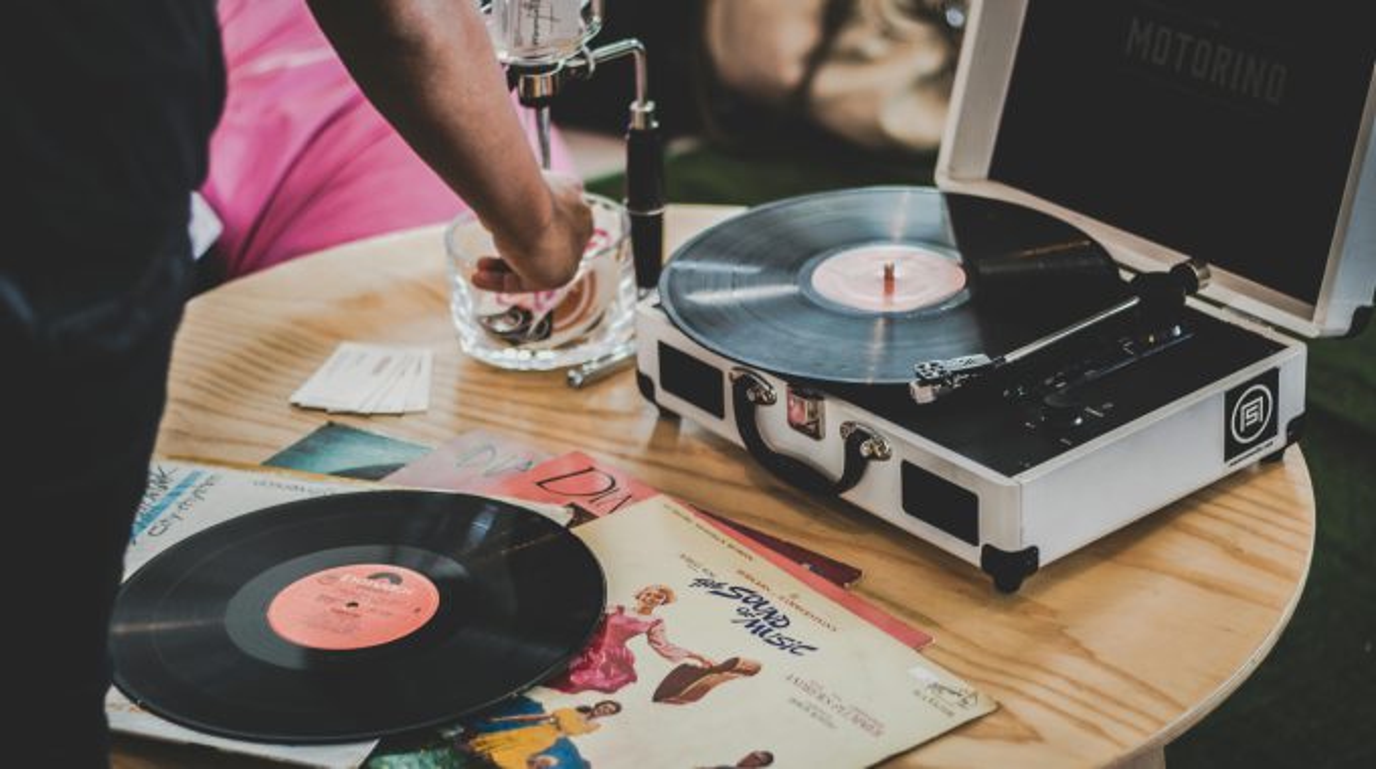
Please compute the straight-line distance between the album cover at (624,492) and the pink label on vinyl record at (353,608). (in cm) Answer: 23.5 centimetres
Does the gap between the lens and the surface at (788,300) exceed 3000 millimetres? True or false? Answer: false
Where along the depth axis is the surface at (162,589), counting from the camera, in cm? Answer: 135.6 centimetres
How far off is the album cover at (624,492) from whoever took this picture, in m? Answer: 1.516 metres
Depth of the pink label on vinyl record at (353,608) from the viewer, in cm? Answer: 134.1 centimetres
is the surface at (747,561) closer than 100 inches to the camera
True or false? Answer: true
